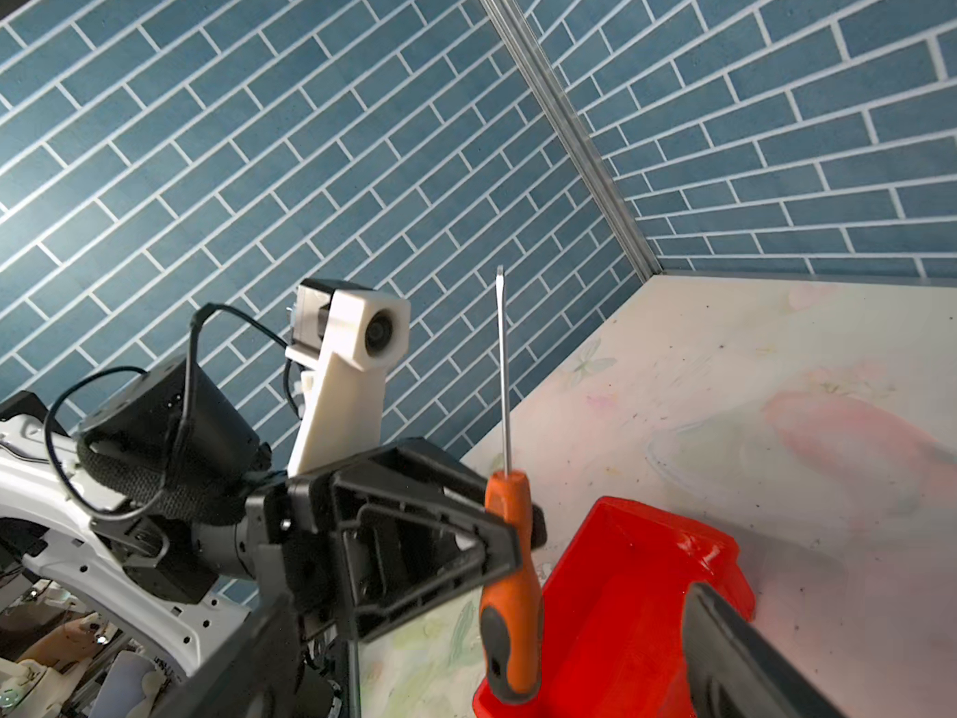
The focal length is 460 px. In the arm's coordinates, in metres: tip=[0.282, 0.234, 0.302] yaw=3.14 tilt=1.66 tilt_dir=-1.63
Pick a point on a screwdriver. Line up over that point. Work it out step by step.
Screwdriver: pixel (511, 598)
Going straight down, the gripper lands: below the image
Offset right in the image ≈ -0.027 m
Offset up in the image ≈ 0.064 m
Image right, in the arm's axes = (cos(yaw), sin(yaw)) = (cos(3.14), sin(3.14)) = (-1.000, 0.002)
Image up, in the arm's axes = (-sin(yaw), cos(yaw)) = (-0.002, -1.000)
Move = offset right × image right + offset up × image up = -0.027 × (-1.000, 0.002) + 0.064 × (-0.002, -1.000) = (0.027, -0.064) m
Target = tip + move = (0.282, 0.234) + (0.027, -0.064) = (0.309, 0.170) m
Distance to move = √(0.027² + (-0.064)²) = 0.069 m
Lined up before moving (within 0.02 m)? 0.069 ≥ 0.02, so no
